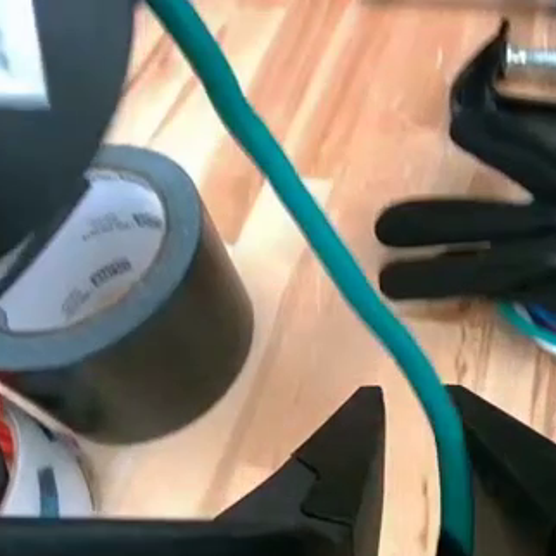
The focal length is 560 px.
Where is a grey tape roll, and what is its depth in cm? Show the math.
Position in the image: (133, 365)
Endpoints: (52, 411), (206, 216)
Apparent span = sqrt((206 - 52)^2 + (411 - 216)^2) = 248 px
True span ≈ 9.2 cm
Depth = focal length * true span / apparent span = 560 * 9.2 / 248 = 20.8 cm
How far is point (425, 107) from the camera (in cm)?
33.3
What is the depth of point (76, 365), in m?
0.184
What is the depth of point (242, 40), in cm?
39.7
